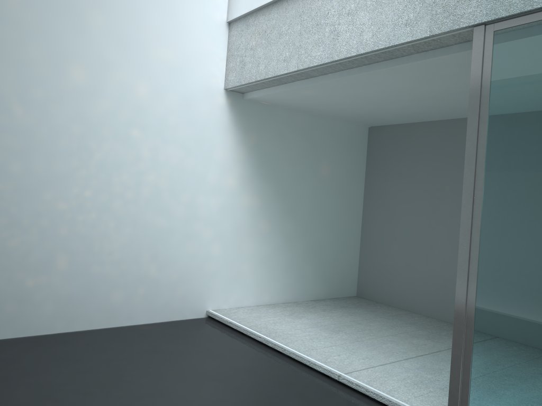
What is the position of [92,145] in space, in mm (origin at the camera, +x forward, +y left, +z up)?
(3643, 1387, 324)

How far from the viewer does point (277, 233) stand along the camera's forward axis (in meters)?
4.77

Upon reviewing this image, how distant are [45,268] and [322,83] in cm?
250

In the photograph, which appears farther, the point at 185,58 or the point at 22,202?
the point at 185,58

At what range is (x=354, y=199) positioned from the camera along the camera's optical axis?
5.44 meters

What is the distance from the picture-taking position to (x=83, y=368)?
9.52ft

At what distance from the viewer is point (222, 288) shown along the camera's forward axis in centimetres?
439

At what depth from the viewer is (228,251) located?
4.42m

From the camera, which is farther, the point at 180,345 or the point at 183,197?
the point at 183,197

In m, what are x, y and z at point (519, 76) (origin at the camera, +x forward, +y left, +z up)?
(2.22, -1.18, 0.52)

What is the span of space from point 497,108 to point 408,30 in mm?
741

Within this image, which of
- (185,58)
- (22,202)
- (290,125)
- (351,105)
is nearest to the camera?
(22,202)

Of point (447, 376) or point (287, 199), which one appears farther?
point (287, 199)

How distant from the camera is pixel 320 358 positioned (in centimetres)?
324

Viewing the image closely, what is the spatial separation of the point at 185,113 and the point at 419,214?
2.61 metres

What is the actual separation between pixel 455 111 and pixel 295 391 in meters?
2.91

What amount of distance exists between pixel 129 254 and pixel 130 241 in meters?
0.10

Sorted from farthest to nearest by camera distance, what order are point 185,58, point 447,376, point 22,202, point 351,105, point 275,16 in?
point 351,105 > point 185,58 > point 275,16 > point 22,202 > point 447,376

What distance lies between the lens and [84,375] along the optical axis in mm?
2801

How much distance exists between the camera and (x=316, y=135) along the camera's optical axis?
5.05m

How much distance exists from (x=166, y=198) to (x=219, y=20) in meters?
1.70

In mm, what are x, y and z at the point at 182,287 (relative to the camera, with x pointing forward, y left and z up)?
(4146, 784, -890)

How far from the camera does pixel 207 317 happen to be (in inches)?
169
